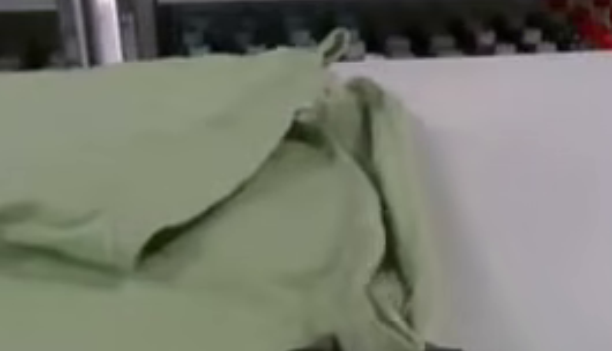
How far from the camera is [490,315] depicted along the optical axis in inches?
10.14

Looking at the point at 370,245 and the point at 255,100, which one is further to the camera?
the point at 255,100

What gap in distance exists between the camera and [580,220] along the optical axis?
0.309m

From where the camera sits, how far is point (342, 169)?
324 millimetres

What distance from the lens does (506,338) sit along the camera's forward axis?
24.7 cm

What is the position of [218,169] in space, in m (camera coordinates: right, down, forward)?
(-0.037, -0.002, 0.331)

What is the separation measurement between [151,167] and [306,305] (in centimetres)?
10.6

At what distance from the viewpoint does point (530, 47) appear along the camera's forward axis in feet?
3.783

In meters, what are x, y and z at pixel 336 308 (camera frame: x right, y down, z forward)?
(0.011, 0.046, 0.266)

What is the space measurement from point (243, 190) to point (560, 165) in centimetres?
14.8

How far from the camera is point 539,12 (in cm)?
123.7

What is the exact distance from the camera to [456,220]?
310 millimetres

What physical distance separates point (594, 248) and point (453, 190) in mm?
66

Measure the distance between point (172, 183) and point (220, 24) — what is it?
36.29 inches

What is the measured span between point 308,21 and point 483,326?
982 millimetres

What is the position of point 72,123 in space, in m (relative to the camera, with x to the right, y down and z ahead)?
(-0.113, -0.025, 0.383)

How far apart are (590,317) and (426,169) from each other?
11.4 cm

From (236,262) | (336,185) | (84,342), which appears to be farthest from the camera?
(336,185)

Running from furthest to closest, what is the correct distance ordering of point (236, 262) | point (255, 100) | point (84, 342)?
point (255, 100)
point (236, 262)
point (84, 342)

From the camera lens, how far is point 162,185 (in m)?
0.322

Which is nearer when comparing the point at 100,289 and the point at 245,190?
the point at 100,289

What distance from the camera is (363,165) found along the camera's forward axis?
0.326 meters

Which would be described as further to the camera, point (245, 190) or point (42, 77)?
point (42, 77)
